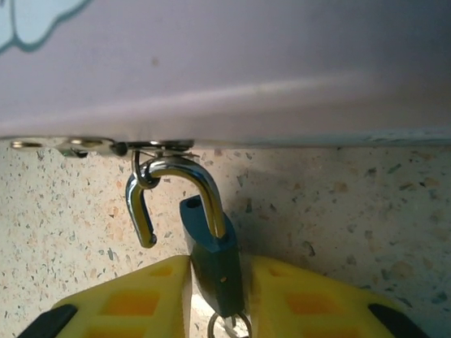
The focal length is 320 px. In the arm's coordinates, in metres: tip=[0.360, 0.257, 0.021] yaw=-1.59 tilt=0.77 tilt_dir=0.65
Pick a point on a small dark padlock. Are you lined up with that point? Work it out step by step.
Small dark padlock: at (214, 255)
Spot straight below the gripper: (219, 270)
Gap right in the picture ~ 0.009 m
Gap up in the picture ~ 0.007 m
Picture right, in the arm's axes = (cos(yaw), sin(yaw)) = (cos(-1.59), sin(-1.59)) = (-0.019, -1.000)
Picture up, in the arm's axes = (-sin(yaw), cos(yaw)) = (1.000, -0.019)
Move = gap right * picture right + gap up * picture up = 0.009 * (-0.019, -1.000) + 0.007 * (1.000, -0.019) = (0.007, -0.009) m
New position = tip + move = (0.360, 0.257) + (0.007, -0.009) = (0.367, 0.248) m
Length of the move = sqrt(0.007**2 + (-0.009)**2) = 0.011 m
Lined up (within 0.02 m)? 0.011 < 0.02, so yes
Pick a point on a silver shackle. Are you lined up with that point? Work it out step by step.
Silver shackle: at (178, 166)
Spot straight below the gripper: (219, 270)
Gap right in the picture ~ 0.008 m (measured parallel to the ground, though from here the point appears left of the landing spot)
Gap up in the picture ~ 0.028 m
Picture right, in the arm's axes = (cos(yaw), sin(yaw)) = (cos(-1.59), sin(-1.59)) = (-0.019, -1.000)
Picture up, in the arm's axes = (-sin(yaw), cos(yaw)) = (1.000, -0.019)
Move = gap right * picture right + gap up * picture up = 0.008 * (-0.019, -1.000) + 0.028 * (1.000, -0.019) = (0.028, -0.009) m
New position = tip + move = (0.360, 0.257) + (0.028, -0.009) = (0.388, 0.248) m
Length of the move = sqrt(0.028**2 + (-0.009)**2) = 0.029 m
Lined up (within 0.02 m)? 0.029 >= 0.02, so no
